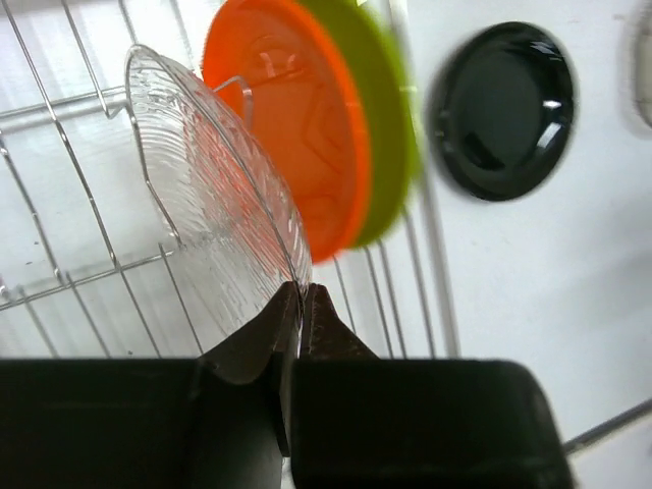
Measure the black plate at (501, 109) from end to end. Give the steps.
True span ≈ 14.6 cm
Edge pixels: (463, 187), (545, 34)
Span in pixels = √((545 − 463)² + (187 − 34)²) = 174 px
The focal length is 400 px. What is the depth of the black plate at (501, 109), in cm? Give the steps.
Depth = focal length × true span ÷ span in pixels = 400 × 14.6 ÷ 174 = 33.6 cm
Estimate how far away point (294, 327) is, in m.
0.10
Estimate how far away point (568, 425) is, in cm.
50.0
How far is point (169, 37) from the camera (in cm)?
27.0
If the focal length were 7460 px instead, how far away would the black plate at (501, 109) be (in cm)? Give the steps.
Depth = focal length × true span ÷ span in pixels = 7460 × 14.6 ÷ 174 = 626.0 cm
